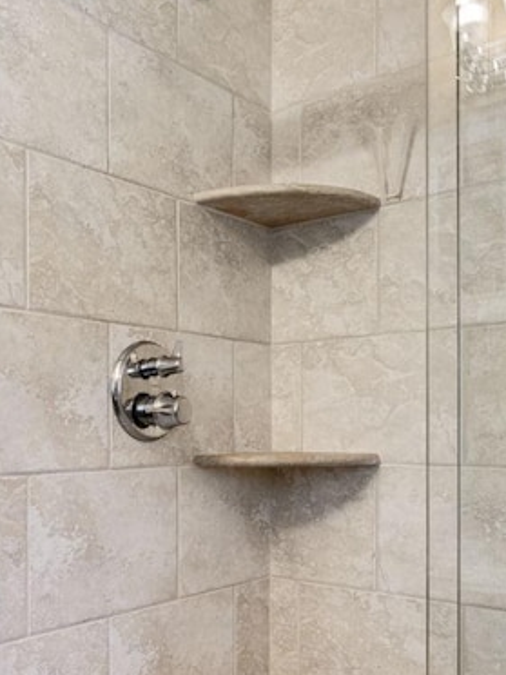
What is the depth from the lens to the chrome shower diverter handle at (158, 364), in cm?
137.1
